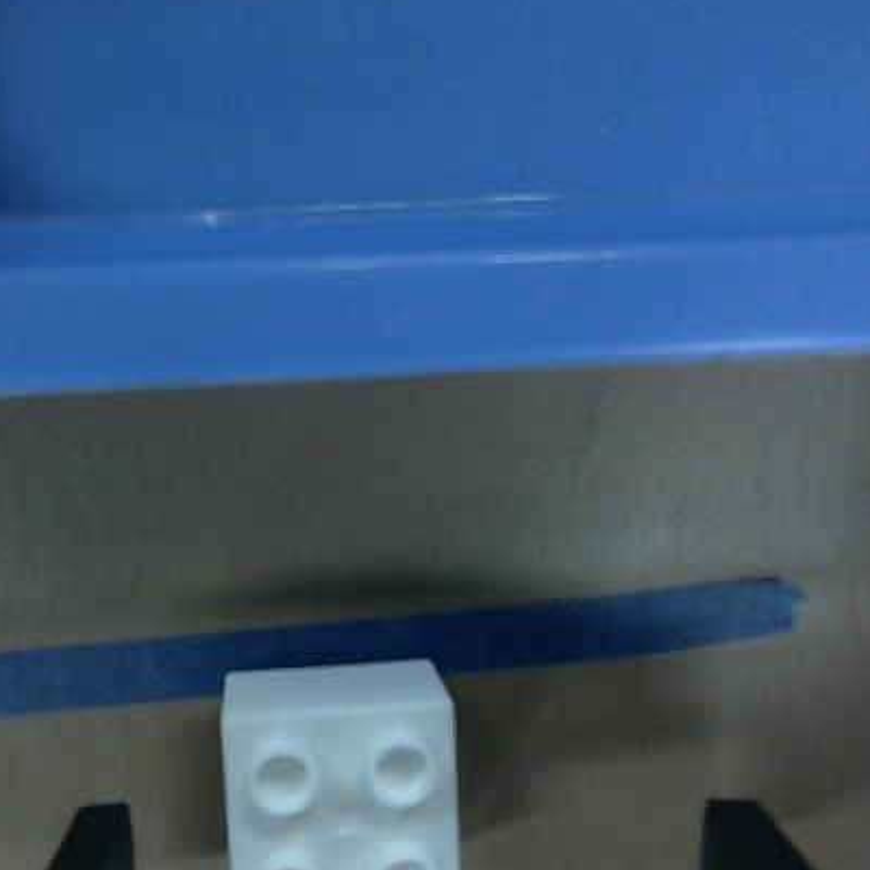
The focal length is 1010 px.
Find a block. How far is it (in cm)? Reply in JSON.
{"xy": [336, 751], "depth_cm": 14.3}
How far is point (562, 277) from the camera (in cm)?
12.9
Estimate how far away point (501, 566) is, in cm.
16.1
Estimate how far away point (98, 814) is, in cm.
14.3
